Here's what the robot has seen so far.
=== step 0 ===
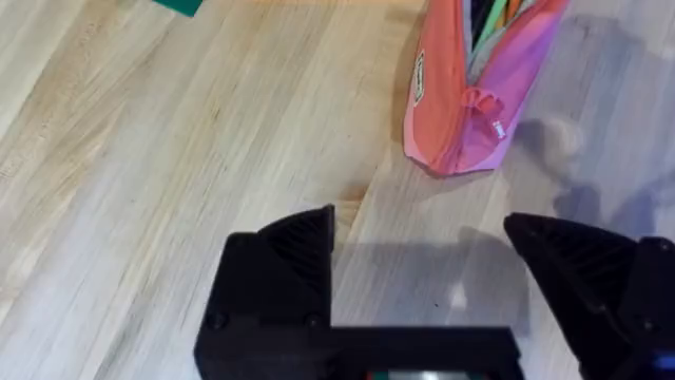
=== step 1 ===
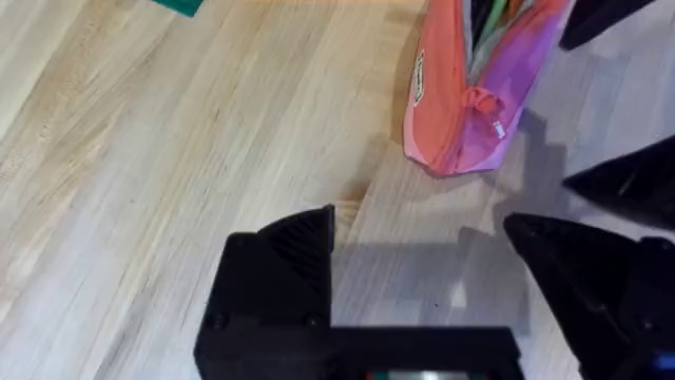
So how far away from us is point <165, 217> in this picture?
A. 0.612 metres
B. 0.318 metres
B
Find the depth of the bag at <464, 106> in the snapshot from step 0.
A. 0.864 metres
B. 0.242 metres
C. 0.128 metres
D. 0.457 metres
B
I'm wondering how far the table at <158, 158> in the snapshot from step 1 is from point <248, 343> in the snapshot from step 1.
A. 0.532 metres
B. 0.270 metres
B
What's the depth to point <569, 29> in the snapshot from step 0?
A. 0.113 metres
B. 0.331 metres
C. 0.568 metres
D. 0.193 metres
B
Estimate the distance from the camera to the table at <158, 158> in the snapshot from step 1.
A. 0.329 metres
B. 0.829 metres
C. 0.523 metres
A
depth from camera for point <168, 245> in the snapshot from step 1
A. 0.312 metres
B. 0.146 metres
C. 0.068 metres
A
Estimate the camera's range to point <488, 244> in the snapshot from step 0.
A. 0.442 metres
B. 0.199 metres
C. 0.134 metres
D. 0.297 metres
D
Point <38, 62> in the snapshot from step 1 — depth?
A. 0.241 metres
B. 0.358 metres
B
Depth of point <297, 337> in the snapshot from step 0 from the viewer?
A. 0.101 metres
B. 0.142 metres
A
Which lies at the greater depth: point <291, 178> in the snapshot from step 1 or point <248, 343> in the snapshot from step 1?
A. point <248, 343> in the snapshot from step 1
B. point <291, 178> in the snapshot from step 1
B
